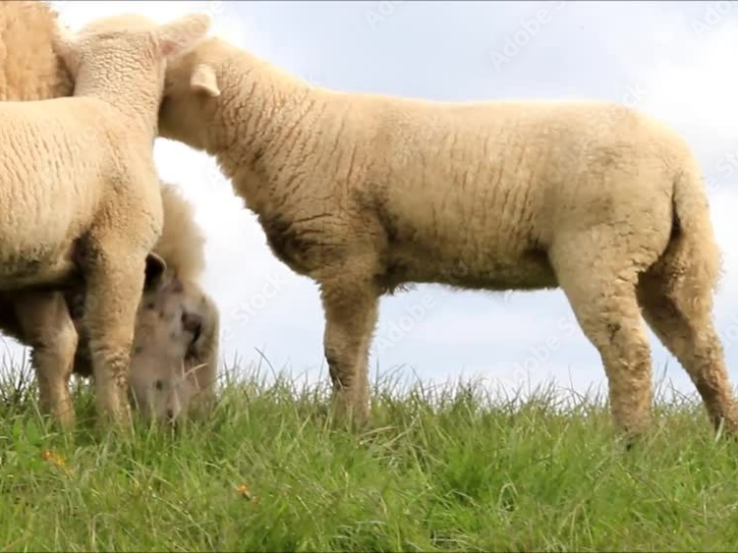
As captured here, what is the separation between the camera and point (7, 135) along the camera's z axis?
11216 millimetres

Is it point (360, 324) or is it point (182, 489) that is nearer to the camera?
point (182, 489)

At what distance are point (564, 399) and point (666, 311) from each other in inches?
30.3

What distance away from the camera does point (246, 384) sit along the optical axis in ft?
44.8

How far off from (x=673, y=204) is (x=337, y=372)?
1.58 meters

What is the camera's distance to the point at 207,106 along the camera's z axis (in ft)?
46.1

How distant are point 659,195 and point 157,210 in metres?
2.07

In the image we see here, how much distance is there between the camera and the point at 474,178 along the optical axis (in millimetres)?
13063

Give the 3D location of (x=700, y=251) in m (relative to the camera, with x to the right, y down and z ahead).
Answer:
(1.39, -0.10, 13.28)

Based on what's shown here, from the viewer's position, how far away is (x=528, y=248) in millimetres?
13074

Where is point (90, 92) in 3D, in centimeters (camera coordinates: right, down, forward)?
(-114, -75, 1291)

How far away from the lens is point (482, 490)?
11054mm

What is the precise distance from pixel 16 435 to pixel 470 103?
3192mm

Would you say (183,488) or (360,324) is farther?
(360,324)

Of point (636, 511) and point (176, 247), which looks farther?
point (176, 247)

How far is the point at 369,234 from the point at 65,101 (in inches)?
61.7

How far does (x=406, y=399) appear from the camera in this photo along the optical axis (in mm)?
13645

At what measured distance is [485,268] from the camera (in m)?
13.2

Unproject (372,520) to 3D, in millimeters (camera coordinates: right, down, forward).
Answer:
(13, 785, 10165)

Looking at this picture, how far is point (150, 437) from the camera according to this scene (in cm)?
1172

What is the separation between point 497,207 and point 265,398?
1307 mm
